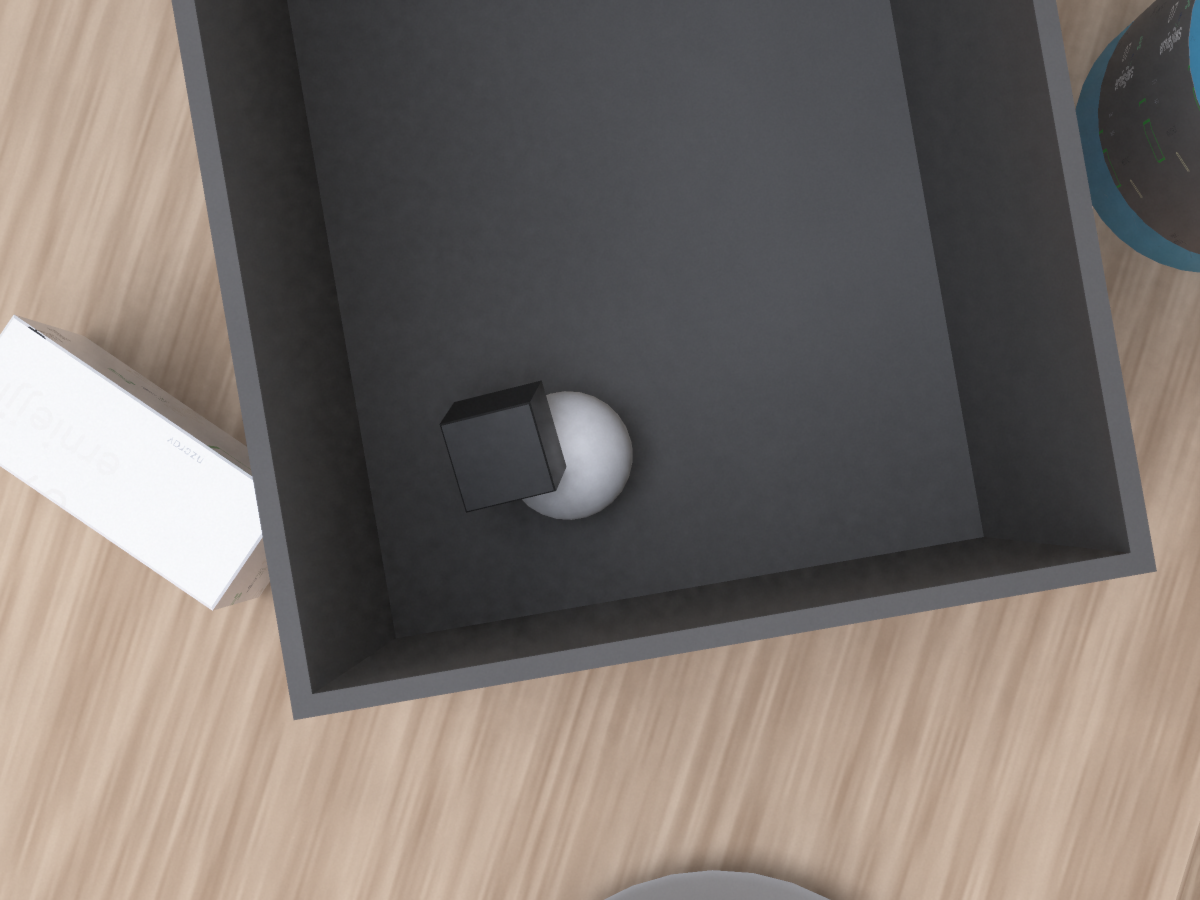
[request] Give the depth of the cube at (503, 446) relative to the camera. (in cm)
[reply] Around 70.3 centimetres
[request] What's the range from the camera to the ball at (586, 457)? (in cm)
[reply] Around 73.2 centimetres
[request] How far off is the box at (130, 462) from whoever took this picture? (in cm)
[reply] Around 68.2 centimetres
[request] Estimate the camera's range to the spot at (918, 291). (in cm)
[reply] Around 77.2 centimetres
